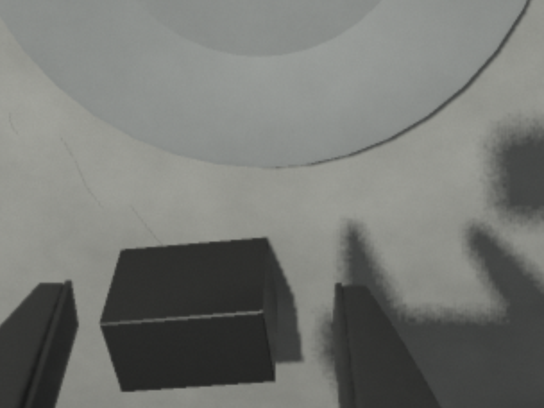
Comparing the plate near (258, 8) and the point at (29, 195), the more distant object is the point at (29, 195).
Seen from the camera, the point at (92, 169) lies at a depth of 400 mm.
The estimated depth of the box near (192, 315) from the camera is 374 mm.
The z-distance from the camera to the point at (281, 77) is 363 mm.
